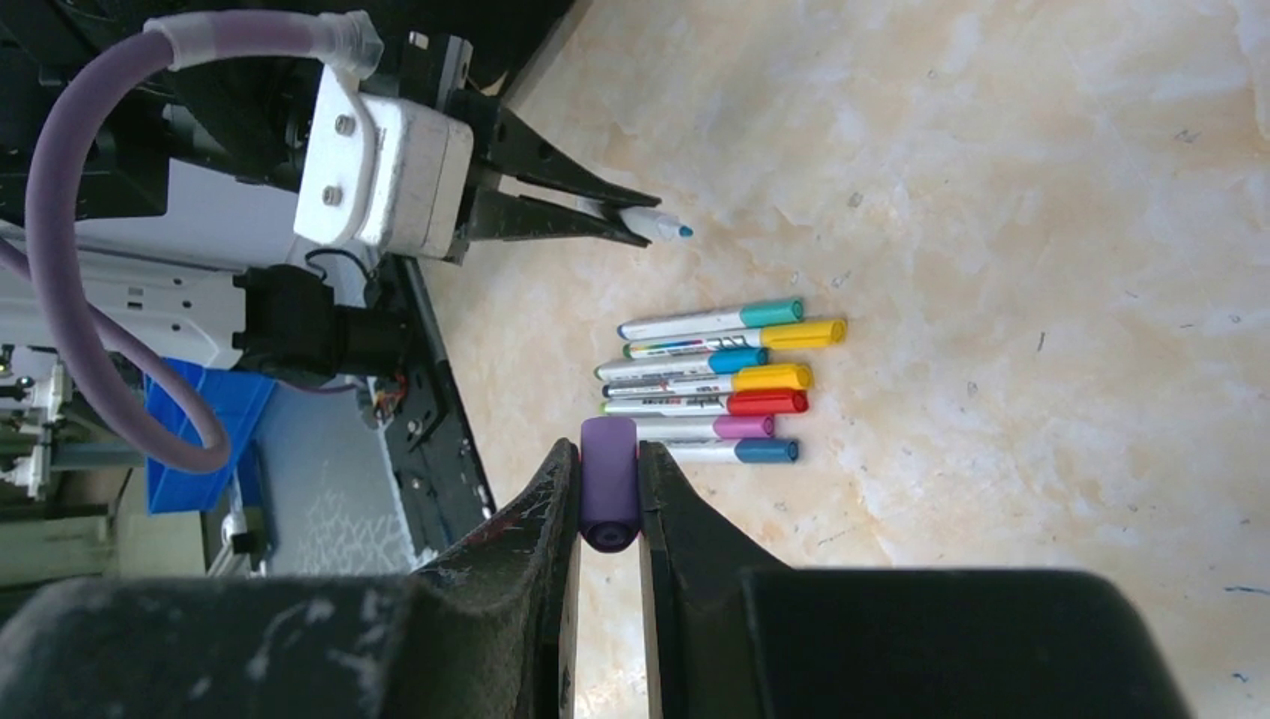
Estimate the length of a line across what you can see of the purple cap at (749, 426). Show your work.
Physical size ≈ 3.2 cm
Opposite edges: (713, 426), (773, 426)
Apparent size = 773 − 713 = 60 px
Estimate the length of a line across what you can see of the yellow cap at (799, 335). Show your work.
Physical size ≈ 4.1 cm
Opposite edges: (761, 338), (844, 332)
Apparent size = √((844 − 761)² + (338 − 332)²) = 83 px
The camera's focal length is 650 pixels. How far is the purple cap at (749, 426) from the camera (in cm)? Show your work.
Distance = focal length × physical size ÷ apparent size = 650 × 3.2 ÷ 60 = 34.7 cm
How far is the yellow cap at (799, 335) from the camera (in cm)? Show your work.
Distance = focal length × physical size ÷ apparent size = 650 × 4.1 ÷ 83 = 32.1 cm
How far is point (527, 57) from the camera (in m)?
0.49
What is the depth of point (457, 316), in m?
0.56
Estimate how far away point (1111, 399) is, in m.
0.23
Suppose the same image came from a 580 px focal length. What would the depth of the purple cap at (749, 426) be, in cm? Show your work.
Distance = focal length × physical size ÷ apparent size = 580 × 3.2 ÷ 60 = 30.9 cm
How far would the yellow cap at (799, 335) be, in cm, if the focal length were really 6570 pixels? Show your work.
Distance = focal length × physical size ÷ apparent size = 6570 × 4.1 ÷ 83 = 324.5 cm
